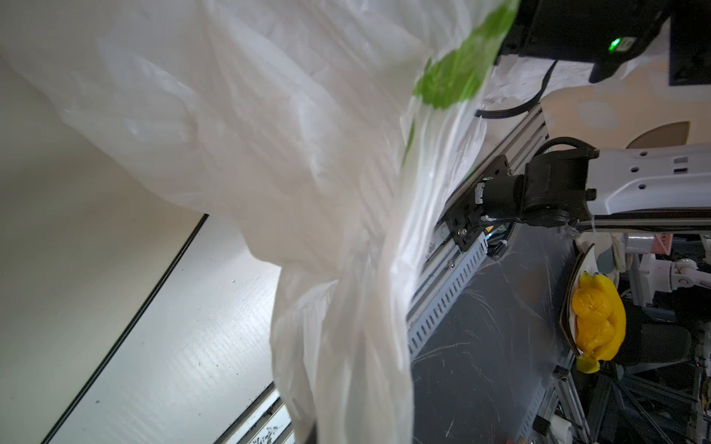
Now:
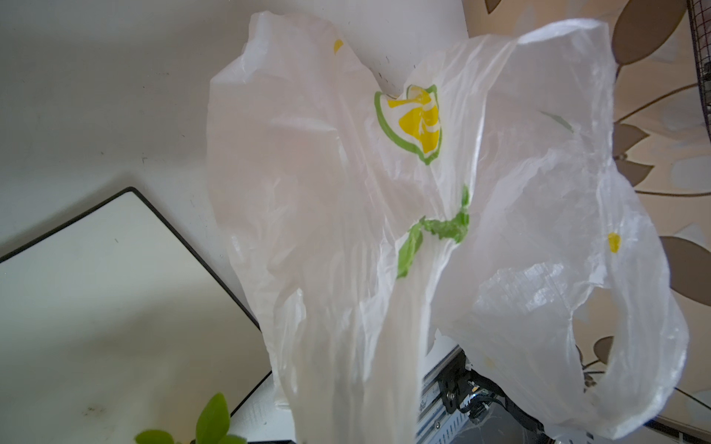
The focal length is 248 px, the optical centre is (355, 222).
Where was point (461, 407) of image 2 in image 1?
[476, 244]
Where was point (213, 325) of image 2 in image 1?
[96, 159]
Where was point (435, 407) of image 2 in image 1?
[446, 248]
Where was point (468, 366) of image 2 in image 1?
[479, 200]
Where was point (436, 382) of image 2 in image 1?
[444, 222]
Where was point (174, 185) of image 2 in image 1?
out of view
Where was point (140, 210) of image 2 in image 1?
out of view
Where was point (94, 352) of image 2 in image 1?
out of view
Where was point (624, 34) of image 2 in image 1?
out of view
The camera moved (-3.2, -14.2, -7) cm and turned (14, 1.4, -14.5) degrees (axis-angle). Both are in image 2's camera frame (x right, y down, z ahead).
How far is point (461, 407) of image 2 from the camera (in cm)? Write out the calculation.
Same point in image 1: (476, 244)
Lens distortion: small, but non-square pixels can throw off triangulation
Estimated depth ~ 46.4 cm
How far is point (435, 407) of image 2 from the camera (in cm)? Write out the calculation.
Same point in image 1: (446, 248)
Lens distortion: small, but non-square pixels can throw off triangulation
Estimated depth ~ 43.0 cm
